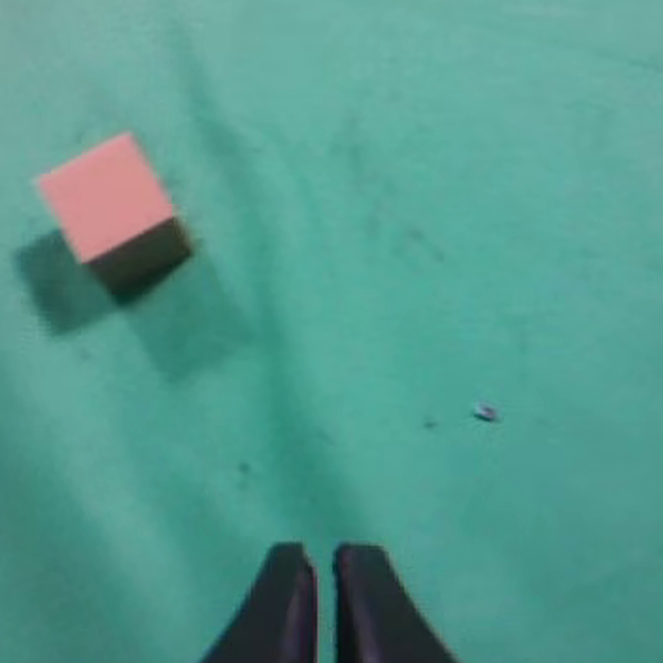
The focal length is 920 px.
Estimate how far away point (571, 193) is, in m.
0.298
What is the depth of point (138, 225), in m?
0.267
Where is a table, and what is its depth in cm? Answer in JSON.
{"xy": [626, 216], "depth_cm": 29.5}
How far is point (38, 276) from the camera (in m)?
0.296
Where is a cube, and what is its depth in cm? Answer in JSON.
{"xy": [110, 210], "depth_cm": 26.8}
